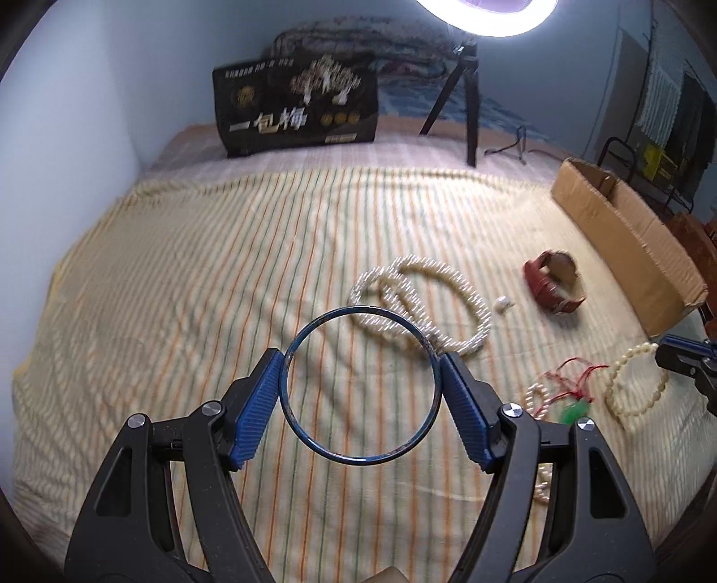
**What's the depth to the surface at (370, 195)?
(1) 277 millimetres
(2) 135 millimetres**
(1) 277 millimetres

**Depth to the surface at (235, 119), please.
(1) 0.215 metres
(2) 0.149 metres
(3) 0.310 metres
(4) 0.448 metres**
(3) 0.310 metres

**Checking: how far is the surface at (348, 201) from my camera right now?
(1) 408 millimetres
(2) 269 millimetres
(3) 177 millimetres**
(2) 269 millimetres

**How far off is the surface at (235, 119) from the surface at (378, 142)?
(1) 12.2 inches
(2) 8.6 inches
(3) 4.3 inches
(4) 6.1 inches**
(2) 8.6 inches

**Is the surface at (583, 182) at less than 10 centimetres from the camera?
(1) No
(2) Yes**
(1) No

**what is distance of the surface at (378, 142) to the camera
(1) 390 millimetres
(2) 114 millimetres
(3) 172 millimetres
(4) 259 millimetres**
(1) 390 millimetres

